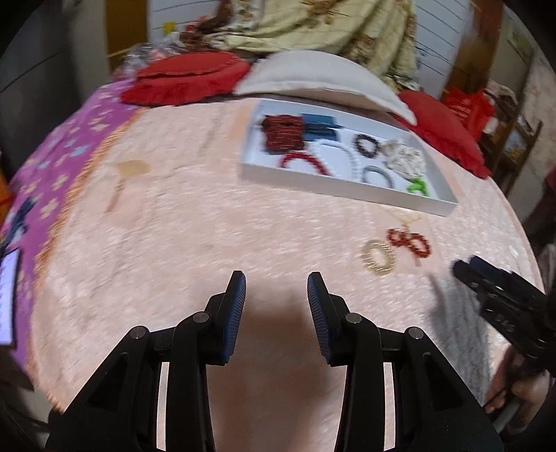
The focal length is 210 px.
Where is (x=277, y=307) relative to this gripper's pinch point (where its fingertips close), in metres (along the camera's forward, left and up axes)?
(0.041, -0.002, -0.032)

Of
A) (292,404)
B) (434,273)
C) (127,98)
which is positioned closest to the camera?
(292,404)

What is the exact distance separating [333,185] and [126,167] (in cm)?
29.2

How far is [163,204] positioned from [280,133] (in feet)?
0.59

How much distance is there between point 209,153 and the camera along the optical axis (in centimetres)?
28.0

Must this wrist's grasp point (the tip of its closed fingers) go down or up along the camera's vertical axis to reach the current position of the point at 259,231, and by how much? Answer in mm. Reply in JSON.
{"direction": "up", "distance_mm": 31}

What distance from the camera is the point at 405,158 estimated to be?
29.8 cm

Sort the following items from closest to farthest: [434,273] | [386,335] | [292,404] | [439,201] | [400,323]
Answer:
[386,335] < [292,404] < [400,323] < [434,273] < [439,201]

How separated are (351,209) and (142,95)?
530 mm

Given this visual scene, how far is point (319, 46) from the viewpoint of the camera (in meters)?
0.60

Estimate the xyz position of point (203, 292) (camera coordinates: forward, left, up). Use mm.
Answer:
(170, 62, -55)

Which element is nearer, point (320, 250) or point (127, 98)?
point (320, 250)

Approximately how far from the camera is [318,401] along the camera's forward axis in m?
0.13

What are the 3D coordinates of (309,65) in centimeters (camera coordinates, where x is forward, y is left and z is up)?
(38.3, -7.9, 37.3)

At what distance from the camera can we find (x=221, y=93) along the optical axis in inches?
15.09

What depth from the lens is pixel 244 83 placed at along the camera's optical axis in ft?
1.30

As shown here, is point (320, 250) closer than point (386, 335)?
No

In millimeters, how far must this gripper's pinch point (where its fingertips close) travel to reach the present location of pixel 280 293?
54

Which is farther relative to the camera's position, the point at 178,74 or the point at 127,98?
the point at 127,98

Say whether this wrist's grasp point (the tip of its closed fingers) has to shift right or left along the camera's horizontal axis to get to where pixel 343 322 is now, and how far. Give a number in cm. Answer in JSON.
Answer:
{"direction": "right", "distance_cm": 2.6}

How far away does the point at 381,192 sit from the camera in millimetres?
244

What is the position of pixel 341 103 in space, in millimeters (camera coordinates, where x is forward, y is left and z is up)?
(445, -161, 304)

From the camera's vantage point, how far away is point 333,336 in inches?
2.66

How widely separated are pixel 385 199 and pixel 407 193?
33 millimetres

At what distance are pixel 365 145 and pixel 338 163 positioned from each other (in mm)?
100

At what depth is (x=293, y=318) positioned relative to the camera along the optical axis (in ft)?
0.55

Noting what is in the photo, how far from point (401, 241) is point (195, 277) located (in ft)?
0.76
